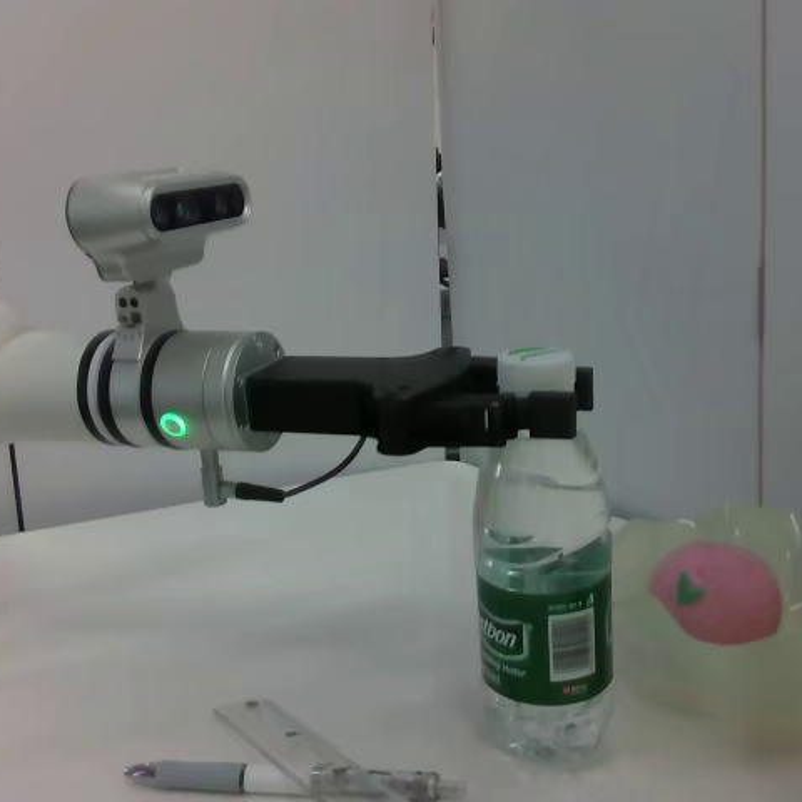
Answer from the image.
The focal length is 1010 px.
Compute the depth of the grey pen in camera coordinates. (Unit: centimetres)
45 cm
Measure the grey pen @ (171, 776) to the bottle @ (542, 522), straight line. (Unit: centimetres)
20 cm
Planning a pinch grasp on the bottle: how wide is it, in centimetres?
6 cm
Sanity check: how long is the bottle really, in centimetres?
14 cm
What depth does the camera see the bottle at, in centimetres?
43 cm
